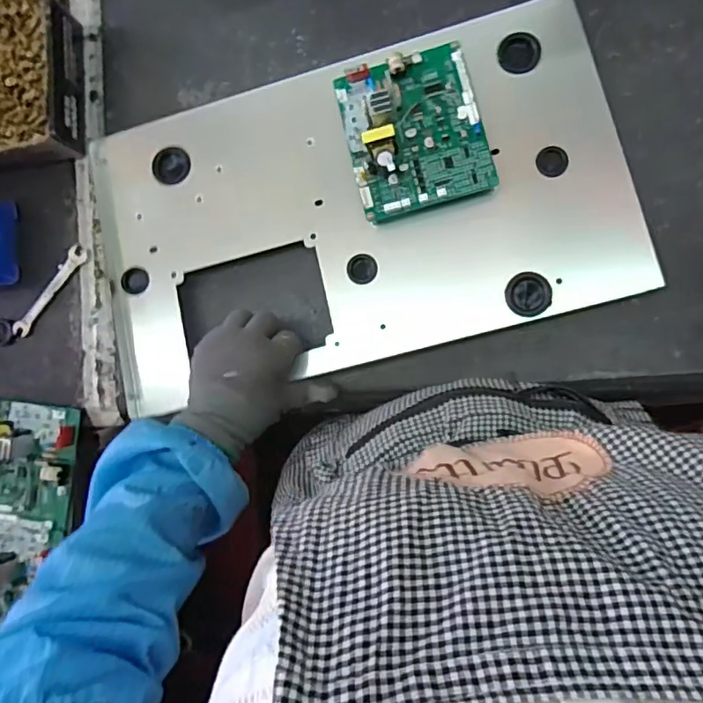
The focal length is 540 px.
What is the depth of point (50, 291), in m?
0.60
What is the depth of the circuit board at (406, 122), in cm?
52.0
